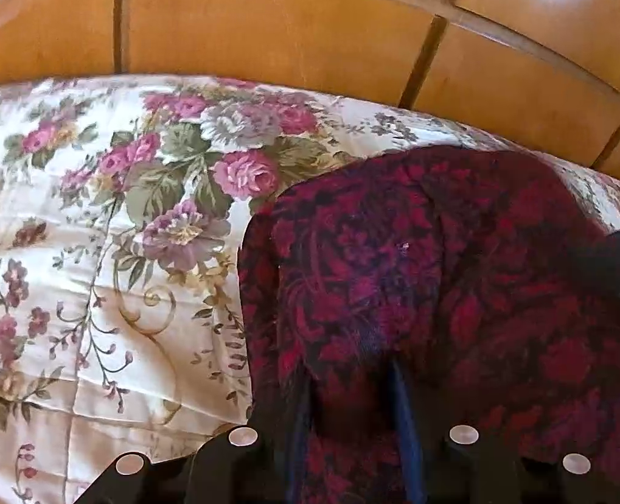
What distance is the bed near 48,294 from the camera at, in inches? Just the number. 7.6
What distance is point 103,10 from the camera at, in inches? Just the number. 13.7
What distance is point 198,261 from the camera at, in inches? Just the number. 9.2
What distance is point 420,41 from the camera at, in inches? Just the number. 15.8
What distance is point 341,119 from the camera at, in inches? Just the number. 14.3
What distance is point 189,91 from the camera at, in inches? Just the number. 14.0
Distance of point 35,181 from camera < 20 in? Yep
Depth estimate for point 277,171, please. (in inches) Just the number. 11.6
